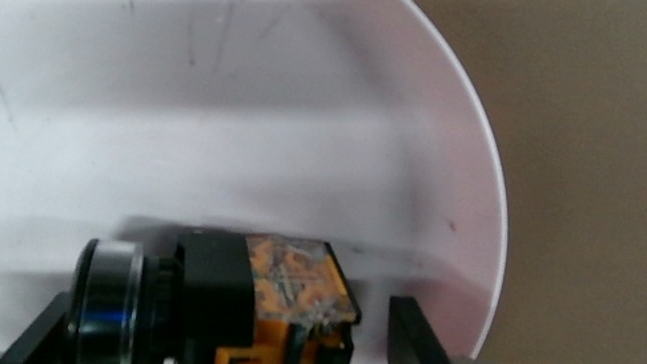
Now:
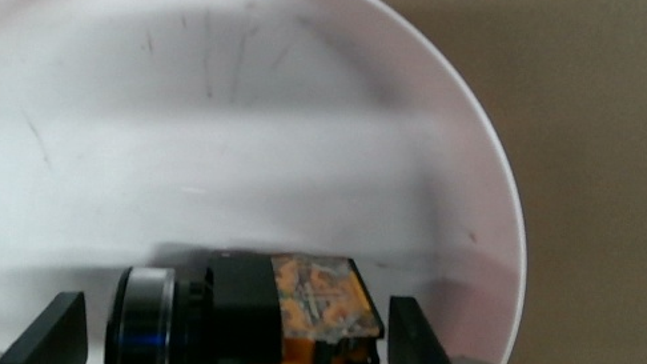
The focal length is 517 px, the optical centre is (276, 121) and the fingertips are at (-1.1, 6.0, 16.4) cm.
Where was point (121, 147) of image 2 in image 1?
[93, 112]
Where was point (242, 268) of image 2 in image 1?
[215, 246]
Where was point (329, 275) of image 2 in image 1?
[304, 257]
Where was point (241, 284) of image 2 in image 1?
[213, 262]
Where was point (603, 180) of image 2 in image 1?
[586, 177]
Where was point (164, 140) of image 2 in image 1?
[140, 108]
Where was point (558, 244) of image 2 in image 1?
[536, 241]
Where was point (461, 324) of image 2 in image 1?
[435, 314]
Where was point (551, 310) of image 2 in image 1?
[524, 305]
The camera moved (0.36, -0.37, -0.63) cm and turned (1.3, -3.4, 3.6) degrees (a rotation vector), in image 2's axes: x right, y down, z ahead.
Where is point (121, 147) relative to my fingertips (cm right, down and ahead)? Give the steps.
Same point in image 1: (93, 112)
Lens distortion: small
Corrected for the turn = (93, 112) rotated by (-1.3, 3.4, -3.6) degrees = (127, 134)
Disparity in y = 134 − 147 = -13 px
Pixels from centre = 134 − 121 = 13 px
Depth = (focal length × move down − pixels from centre × move ahead) / disparity = (517 × (-0.37) − 13 × (-0.63)) / (-13) = (-191.29 − (-8.19)) / (-13) = -183.1 / (-13) = 14.1 cm
Right of the camera = (x − centre x) × depth / focal length = (121 − 276) × 14.1 / 517 = -4.2 cm
Down from the camera = (y − centre y) × depth / focal length = (147 − 121) × 14.1 / 517 = 0.7 cm
Offset = (right, down, depth) − fingertips = (-4.2, 0.7, 14.1) − (-1.1, 6.0, 16.4) = (-3.1, -5.3, -2.3) cm
Is that point where the fingertips would close? no
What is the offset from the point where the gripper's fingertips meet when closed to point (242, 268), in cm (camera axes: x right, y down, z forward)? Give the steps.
Same point in image 1: (215, 246)
Lens distortion: small
Corrected for the turn = (215, 246) rotated by (-1.3, 3.4, -3.6) degrees = (254, 260)
Disparity in x = 254 − 242 = 12 px
Pixels from centre = 254 − 276 = -22 px
Depth = (focal length × move right − pixels from centre × move ahead) / disparity = (517 × 0.36 − (-22) × (-0.63)) / 12 = (186.12 − 13.86) / 12 = 172.26 / 12 = 14.4 cm
Right of the camera = (x − centre x) × depth / focal length = (242 − 276) × 14.4 / 517 = -0.9 cm
Down from the camera = (y − centre y) × depth / focal length = (268 − 121) × 14.4 / 517 = 4.1 cm
Offset = (right, down, depth) − fingertips = (-0.9, 4.1, 14.4) − (-1.1, 6.0, 16.4) = (0.2, -1.9, -2.0) cm
Is that point where the fingertips would close? no
